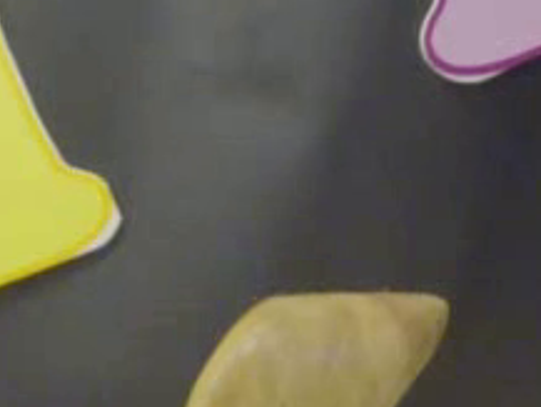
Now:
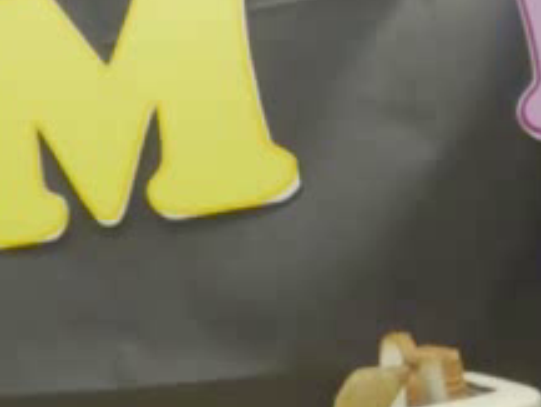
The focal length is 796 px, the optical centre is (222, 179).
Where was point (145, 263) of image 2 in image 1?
out of view
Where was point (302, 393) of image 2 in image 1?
out of view
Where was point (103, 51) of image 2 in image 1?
out of view
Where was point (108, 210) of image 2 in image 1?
out of view
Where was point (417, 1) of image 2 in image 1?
out of view
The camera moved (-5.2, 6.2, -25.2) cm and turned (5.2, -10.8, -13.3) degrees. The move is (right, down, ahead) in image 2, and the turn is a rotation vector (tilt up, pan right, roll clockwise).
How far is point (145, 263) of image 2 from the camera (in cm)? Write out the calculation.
Match in image 1: out of view, so can't triangulate
Estimated depth ≈ 78.3 cm
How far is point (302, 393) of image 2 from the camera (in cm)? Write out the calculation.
Match in image 1: out of view, so can't triangulate
Estimated depth ≈ 73.0 cm
